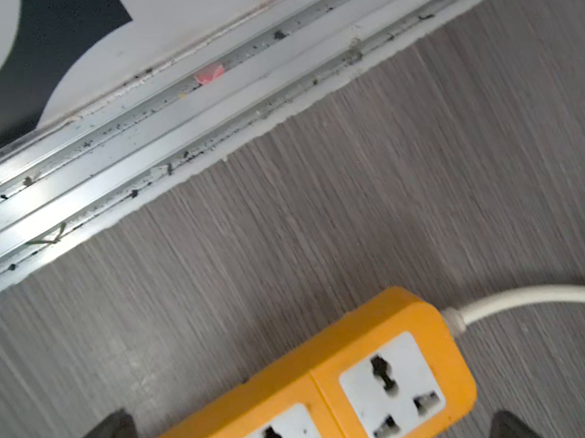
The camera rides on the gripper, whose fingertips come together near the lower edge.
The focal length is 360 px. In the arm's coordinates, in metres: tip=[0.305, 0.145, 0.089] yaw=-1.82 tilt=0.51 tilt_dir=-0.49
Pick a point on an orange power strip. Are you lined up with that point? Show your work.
Orange power strip: at (281, 383)
Going straight down, the gripper lands at: (289, 381)
Error right in the picture ≈ -0.003 m
Error up in the picture ≈ -0.001 m
Picture right, in the arm's axes = (cos(yaw), sin(yaw)) = (cos(-1.82), sin(-1.82)) = (-0.247, -0.969)
Picture up, in the arm's axes = (-sin(yaw), cos(yaw)) = (0.969, -0.247)
Move = error right × picture right + error up × picture up = -0.003 × (-0.247, -0.969) + (-0.001) × (0.969, -0.247) = (0.000, 0.003) m
Goal = tip + move = (0.305, 0.145) + (0.000, 0.003) = (0.305, 0.148) m
Distance to move = √(0.000² + 0.003²) = 0.003 m
Lined up (within 0.02 m)? 0.003 < 0.02, so yes
